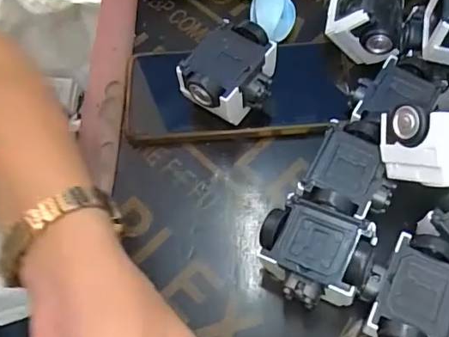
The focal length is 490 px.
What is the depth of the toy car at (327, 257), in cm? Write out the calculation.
Opposite edges: (259, 241), (377, 241)
Physical span: about 6.8 cm
Apparent span = 377 - 259 = 118 px
Depth = focal length * physical span / apparent span = 490 * 6.8 / 118 = 28.2 cm
